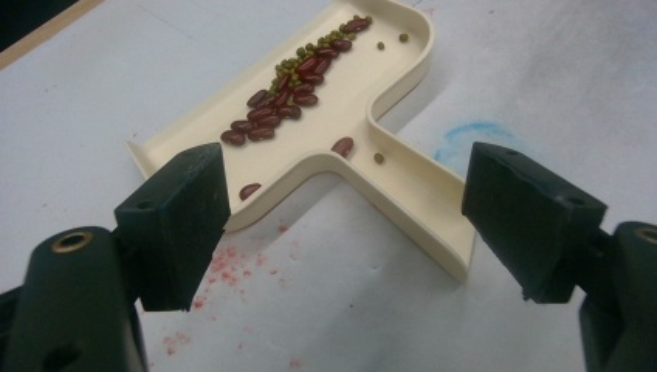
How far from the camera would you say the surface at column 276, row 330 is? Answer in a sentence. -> It's about 13.9 cm away.
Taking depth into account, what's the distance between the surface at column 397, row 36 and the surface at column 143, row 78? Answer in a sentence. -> My estimate is 18.9 cm.
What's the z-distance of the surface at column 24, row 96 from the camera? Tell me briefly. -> Estimated at 27.8 cm.
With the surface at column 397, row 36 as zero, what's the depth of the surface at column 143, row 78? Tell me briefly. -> Roughly 4.3 cm.
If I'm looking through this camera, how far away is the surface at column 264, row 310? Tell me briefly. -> About 14.4 cm.
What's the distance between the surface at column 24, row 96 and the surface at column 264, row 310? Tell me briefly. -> ~29.2 cm
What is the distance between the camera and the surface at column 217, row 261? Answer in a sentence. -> The surface at column 217, row 261 sits about 16.1 cm away.
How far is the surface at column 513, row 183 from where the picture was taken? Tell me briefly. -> 8.4 cm from the camera.
